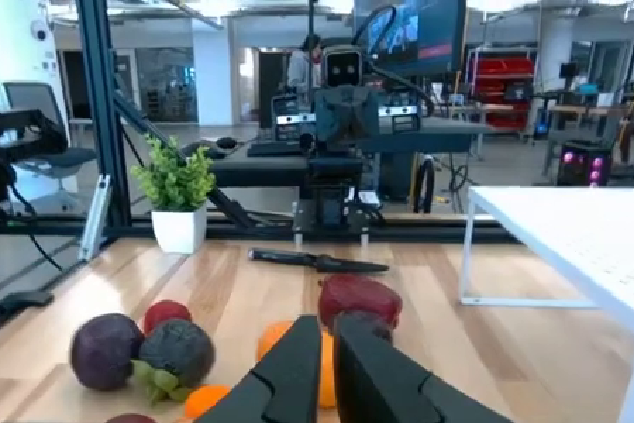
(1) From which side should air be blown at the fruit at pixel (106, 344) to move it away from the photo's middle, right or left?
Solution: right
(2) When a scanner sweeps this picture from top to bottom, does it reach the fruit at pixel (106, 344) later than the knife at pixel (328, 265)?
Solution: yes
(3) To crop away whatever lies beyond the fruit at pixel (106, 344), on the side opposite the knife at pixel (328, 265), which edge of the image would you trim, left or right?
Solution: left
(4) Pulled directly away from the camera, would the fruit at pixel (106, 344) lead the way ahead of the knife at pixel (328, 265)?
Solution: no
